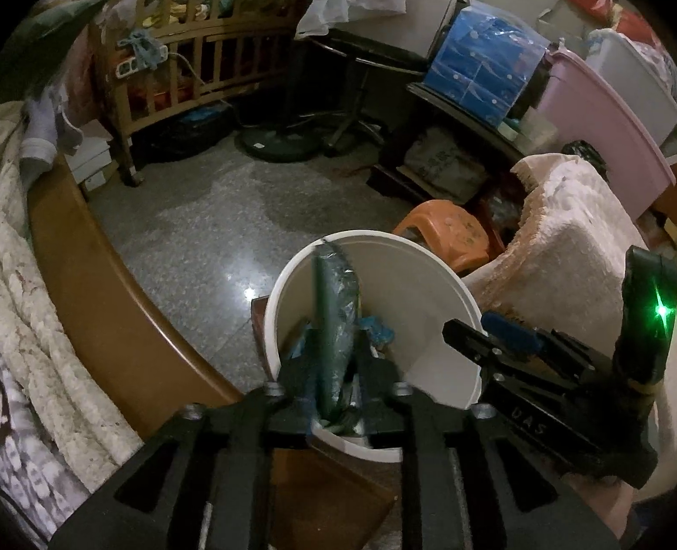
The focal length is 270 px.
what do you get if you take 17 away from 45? 45 minus 17 is 28.
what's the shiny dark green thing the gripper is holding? a plastic or foil wrapper
What depth does the camera see the green foil snack wrapper at pixel (335,304) at (inches)? Don't use digits. Four inches
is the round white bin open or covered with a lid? it's open, with no lid on it.
point (498,277) vs point (130,245), which is further away Point (130,245)
How far into the scene is point (274,296), counting from the camera (inches)? Don't use digits. Ten inches
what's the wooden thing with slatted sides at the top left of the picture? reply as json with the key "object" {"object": "crib"}
